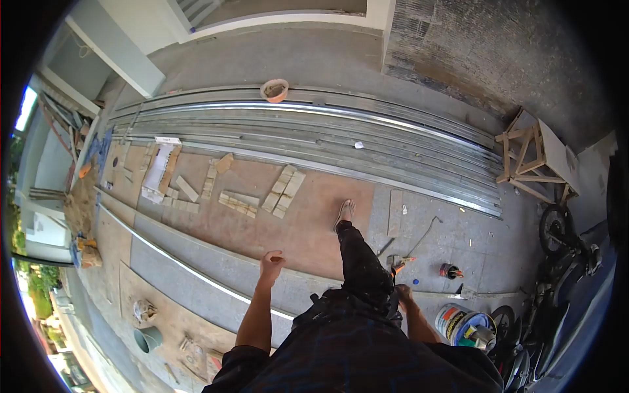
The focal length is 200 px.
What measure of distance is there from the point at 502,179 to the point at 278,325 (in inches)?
85.74

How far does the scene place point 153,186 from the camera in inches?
60.39

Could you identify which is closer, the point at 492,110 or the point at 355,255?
the point at 355,255

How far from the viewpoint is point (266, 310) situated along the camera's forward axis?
452 mm

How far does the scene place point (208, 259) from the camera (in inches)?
55.60

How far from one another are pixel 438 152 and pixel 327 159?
0.902m

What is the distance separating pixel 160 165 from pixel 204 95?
2.918 feet

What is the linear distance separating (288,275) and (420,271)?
0.953 metres

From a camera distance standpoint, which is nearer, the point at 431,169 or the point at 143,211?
the point at 431,169

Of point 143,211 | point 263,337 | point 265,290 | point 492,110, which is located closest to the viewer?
point 263,337

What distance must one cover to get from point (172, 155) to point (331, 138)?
154.5cm

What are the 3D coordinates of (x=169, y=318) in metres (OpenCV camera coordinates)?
(-1.404, 1.124, 1.299)

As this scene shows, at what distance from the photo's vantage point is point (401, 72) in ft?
4.701

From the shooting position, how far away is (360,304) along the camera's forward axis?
0.476m

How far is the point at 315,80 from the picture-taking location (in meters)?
1.604

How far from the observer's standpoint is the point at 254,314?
40.6 centimetres

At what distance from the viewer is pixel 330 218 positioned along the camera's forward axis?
1.347 metres

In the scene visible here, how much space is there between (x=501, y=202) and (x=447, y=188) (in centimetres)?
63.6

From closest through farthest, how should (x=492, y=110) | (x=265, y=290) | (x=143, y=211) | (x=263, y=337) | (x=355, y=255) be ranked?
(x=263, y=337), (x=265, y=290), (x=355, y=255), (x=492, y=110), (x=143, y=211)

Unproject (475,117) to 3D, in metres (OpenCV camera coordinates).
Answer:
(1.511, -0.790, 1.333)

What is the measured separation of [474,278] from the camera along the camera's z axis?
1157 mm

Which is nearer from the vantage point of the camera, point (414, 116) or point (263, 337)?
point (263, 337)

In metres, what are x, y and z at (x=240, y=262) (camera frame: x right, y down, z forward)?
(-0.563, 0.455, 1.380)
